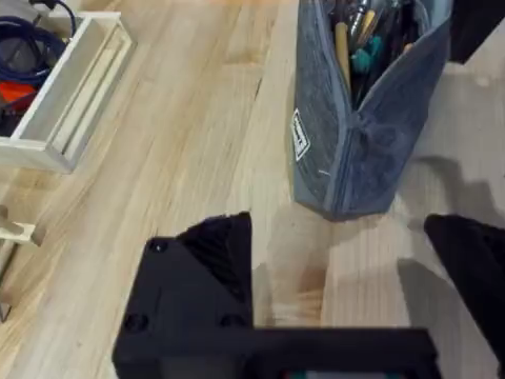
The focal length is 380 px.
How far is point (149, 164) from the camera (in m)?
0.365
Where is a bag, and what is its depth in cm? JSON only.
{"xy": [352, 142], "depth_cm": 24.6}
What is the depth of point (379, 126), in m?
0.252
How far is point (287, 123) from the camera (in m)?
0.359
